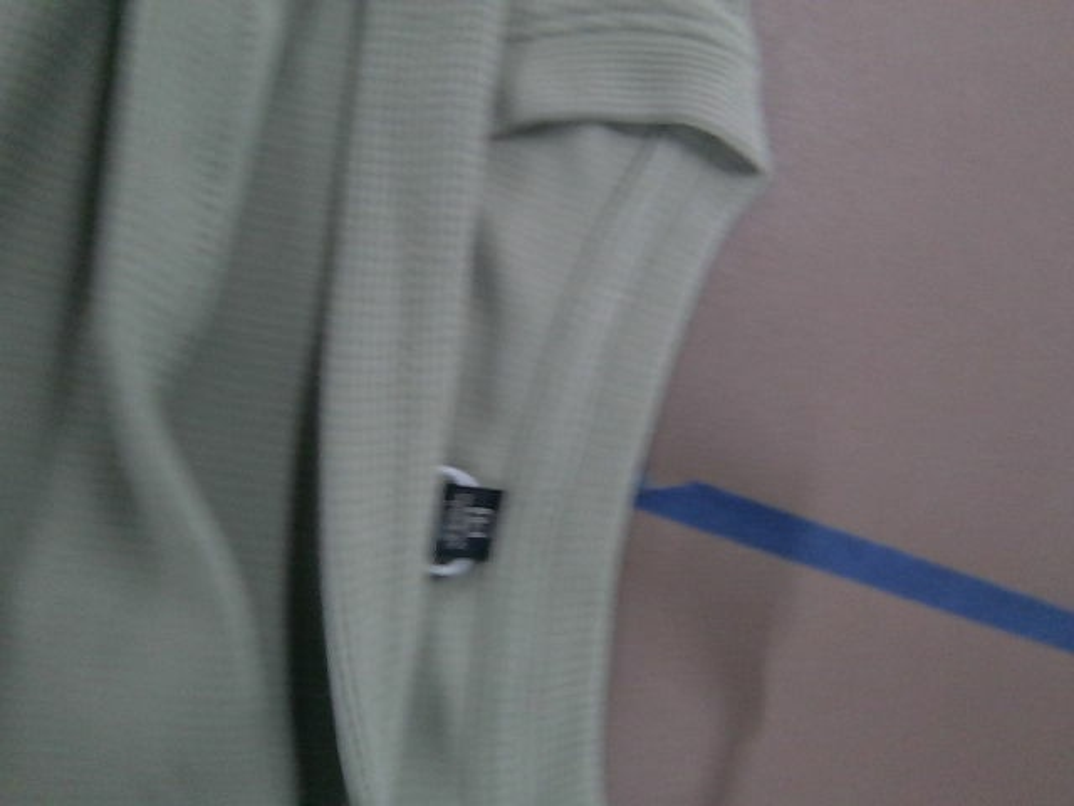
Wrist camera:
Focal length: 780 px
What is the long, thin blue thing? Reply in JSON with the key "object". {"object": "strip of tape"}
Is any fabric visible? Yes, there is fabric in view.
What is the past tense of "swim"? Swam
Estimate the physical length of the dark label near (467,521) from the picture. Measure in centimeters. The longest visible dimension of the dark label near (467,521) is 1.4 centimeters.
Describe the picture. A blurry close-up shows a pale green ribbed garment with a small dark tag, lying on a brownish-pink surface with a strip of blue on it.
